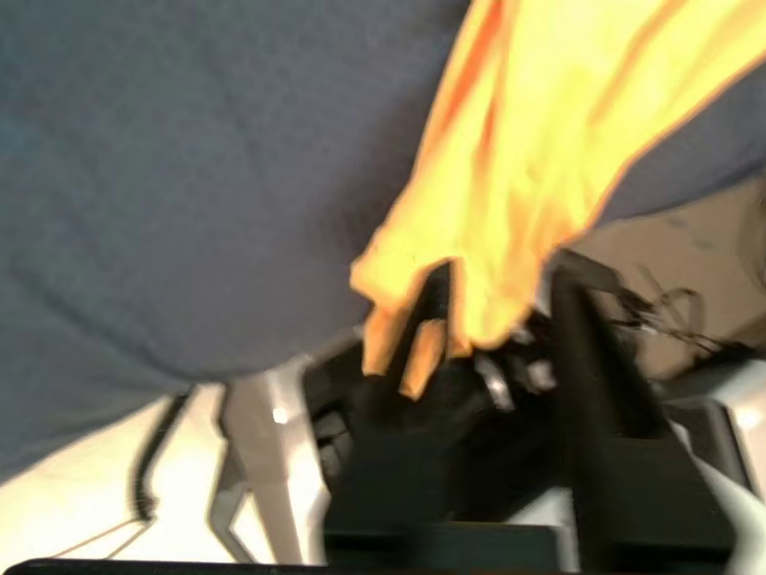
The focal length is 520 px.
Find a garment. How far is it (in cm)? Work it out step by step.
Pixel: (580, 77)
Endpoints: (455, 43), (607, 193)
Size in pixels = sqrt((607 - 455)^2 + (193 - 43)^2) = 214 px
Real size: about 8.6 cm
Distance = focal length * real size / size in pixels = 520 * 8.6 / 214 = 20.9 cm
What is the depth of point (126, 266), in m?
0.190
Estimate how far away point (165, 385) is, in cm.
22.9
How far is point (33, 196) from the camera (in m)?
0.168
